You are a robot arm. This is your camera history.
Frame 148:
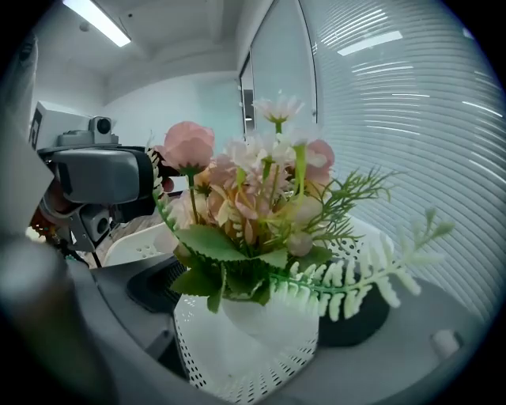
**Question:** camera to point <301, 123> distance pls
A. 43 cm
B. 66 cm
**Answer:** B

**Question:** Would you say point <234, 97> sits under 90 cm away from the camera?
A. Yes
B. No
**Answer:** B

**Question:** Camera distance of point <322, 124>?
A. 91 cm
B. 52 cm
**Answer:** B

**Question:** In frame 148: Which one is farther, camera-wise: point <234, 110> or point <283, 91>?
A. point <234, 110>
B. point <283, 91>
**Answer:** A

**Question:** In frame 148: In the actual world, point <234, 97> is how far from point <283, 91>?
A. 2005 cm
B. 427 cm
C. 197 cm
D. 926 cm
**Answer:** C

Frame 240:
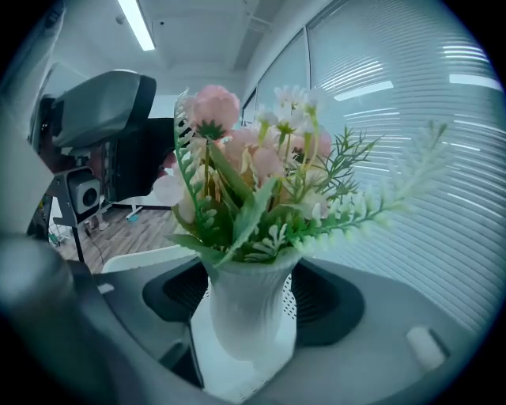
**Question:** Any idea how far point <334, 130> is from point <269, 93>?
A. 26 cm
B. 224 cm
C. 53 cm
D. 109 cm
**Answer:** D

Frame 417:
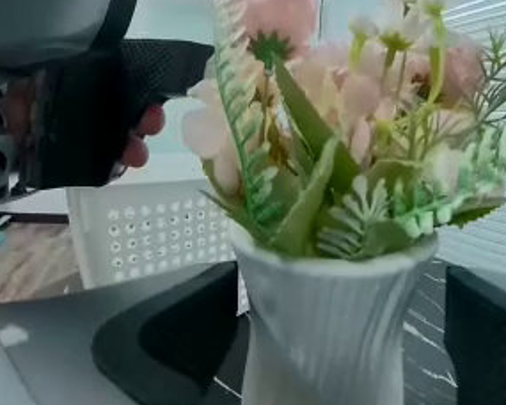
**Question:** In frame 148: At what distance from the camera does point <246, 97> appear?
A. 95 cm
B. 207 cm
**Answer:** B

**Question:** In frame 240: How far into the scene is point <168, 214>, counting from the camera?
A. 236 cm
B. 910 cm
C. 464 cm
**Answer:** A

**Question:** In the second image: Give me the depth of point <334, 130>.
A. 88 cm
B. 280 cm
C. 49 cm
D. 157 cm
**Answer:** C

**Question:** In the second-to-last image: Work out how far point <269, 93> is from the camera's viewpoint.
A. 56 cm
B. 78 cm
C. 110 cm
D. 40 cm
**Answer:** C

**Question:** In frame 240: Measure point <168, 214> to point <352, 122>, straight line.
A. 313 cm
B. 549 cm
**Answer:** A

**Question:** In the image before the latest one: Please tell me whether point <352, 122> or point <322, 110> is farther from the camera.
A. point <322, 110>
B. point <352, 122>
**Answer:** A

